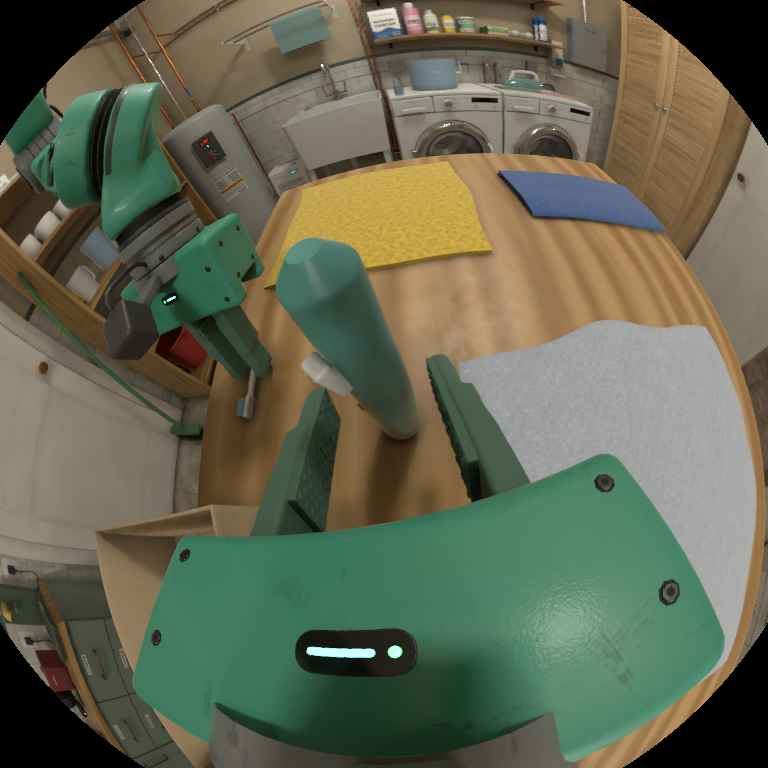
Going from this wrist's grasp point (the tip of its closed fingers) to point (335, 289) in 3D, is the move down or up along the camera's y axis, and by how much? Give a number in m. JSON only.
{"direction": "up", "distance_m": 0.021}

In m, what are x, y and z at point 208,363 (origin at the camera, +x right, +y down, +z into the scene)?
(-1.012, -0.118, 1.346)

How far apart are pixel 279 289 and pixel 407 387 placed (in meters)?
0.08

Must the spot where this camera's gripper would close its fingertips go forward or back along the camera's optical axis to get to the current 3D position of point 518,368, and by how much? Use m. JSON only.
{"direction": "forward", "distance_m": 0.049}

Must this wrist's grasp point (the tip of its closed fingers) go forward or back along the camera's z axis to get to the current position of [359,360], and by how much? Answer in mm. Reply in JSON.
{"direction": "back", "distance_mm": 59}

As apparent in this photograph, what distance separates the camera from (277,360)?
0.25 metres

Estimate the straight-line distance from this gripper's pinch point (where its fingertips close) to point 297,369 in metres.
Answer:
0.12

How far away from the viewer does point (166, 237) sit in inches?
4.39

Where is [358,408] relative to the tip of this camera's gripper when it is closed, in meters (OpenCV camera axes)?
(-0.018, 0.020, 0.067)

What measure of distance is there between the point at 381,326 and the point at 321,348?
20 millimetres

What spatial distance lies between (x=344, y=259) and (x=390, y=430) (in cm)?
12.3

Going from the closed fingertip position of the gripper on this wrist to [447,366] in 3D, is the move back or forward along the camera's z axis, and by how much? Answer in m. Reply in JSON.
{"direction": "back", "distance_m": 0.031}

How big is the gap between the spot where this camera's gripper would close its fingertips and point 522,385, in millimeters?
116

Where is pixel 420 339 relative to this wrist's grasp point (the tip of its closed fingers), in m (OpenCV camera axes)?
(0.033, -0.036, 0.079)

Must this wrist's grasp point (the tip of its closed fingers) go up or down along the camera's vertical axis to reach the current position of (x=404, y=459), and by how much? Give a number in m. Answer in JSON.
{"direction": "down", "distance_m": 0.055}

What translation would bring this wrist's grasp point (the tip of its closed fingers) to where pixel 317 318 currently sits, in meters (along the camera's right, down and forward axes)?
(-0.015, -0.015, -0.081)

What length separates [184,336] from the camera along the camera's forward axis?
1.19m

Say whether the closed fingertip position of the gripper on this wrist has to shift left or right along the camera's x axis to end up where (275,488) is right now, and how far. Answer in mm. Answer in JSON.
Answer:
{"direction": "left", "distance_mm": 33}

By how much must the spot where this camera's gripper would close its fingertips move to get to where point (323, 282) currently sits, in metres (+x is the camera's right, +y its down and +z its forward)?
(-0.012, -0.023, -0.087)

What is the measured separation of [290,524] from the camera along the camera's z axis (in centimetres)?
7.2
